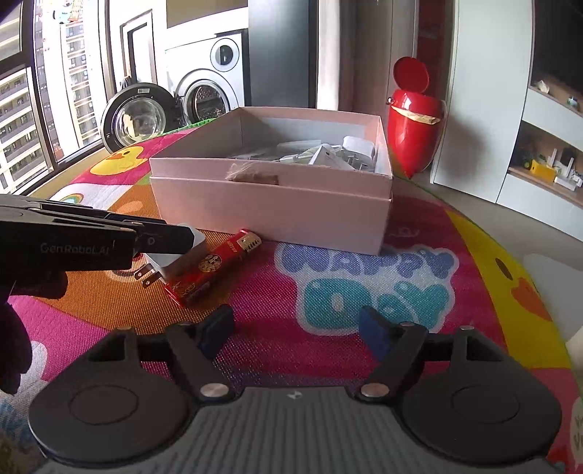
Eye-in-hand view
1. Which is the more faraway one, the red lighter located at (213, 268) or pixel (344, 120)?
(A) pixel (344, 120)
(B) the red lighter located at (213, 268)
(A) pixel (344, 120)
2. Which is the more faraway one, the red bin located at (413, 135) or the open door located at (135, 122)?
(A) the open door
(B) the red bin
(A) the open door
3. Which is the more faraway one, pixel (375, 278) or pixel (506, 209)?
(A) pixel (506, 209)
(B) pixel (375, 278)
(A) pixel (506, 209)
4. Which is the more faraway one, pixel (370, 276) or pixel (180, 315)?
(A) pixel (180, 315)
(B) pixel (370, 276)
(B) pixel (370, 276)
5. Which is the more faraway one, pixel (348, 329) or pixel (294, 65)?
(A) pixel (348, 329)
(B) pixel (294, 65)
(B) pixel (294, 65)
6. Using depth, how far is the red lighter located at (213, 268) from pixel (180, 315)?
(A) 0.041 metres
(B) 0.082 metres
(A) 0.041 metres
